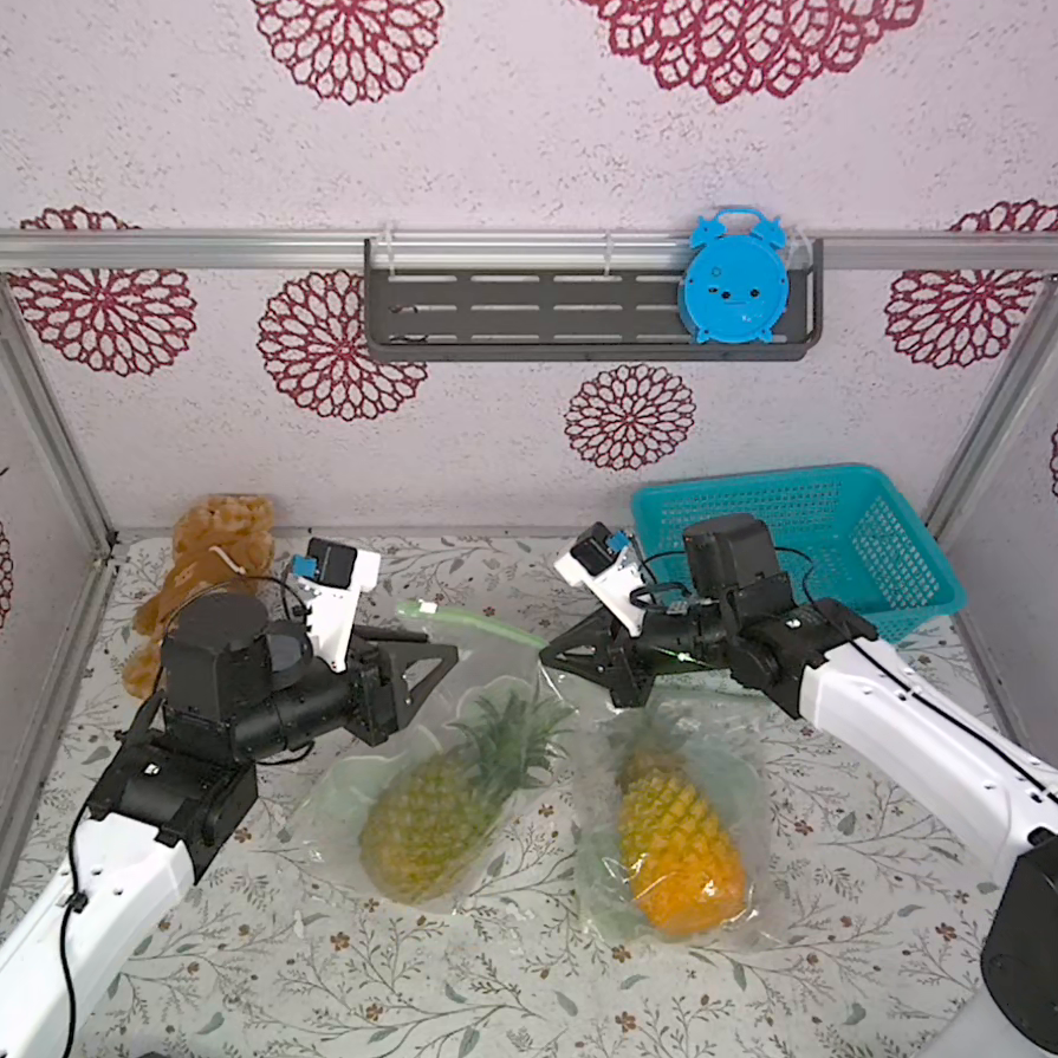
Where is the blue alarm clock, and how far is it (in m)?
(734, 283), 0.902 m
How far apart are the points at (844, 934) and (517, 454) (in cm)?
69.5
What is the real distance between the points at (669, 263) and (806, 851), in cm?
65.9
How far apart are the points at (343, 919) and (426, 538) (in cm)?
54.4
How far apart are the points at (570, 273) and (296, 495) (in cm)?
48.8
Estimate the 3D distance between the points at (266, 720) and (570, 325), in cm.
60.6
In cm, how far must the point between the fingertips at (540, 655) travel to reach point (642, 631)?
11.0
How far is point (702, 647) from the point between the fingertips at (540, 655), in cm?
15.3
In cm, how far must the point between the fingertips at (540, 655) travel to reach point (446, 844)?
19.9
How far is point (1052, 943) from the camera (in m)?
0.456
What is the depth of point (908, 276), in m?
0.994
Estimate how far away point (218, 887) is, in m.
0.916
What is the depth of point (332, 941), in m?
0.878
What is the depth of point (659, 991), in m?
0.850
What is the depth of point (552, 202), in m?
0.930
